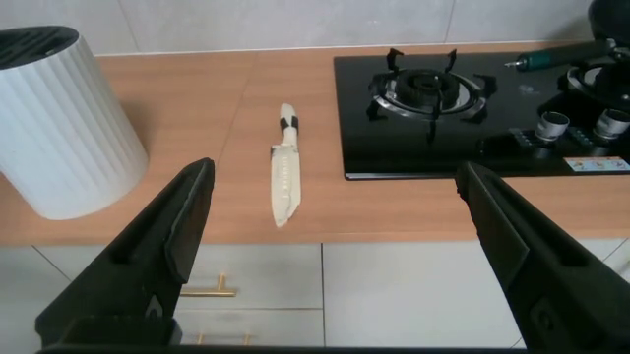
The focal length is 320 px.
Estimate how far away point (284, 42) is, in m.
0.80
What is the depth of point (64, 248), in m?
0.42
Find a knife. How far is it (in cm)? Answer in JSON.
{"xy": [285, 177], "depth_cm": 43.6}
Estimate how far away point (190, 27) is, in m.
0.78
